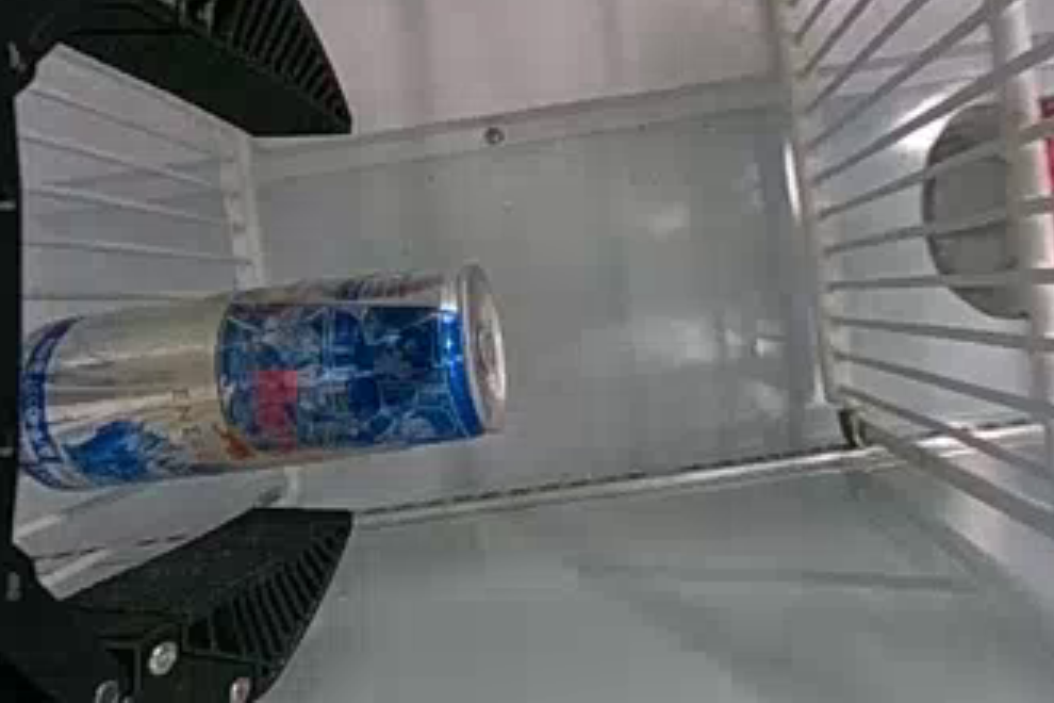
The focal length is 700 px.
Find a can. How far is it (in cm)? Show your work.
Position in the image: (330, 369)
Edges: (247, 291), (272, 465)
Apparent size = √((272 − 247)² + (465 − 291)²) = 176 px
Actual size ≈ 5.1 cm
Depth = focal length × actual size / apparent size = 700 × 5.1 / 176 = 20.3 cm
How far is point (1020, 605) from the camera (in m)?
0.174
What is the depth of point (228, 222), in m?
0.347
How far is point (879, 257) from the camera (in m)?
0.346
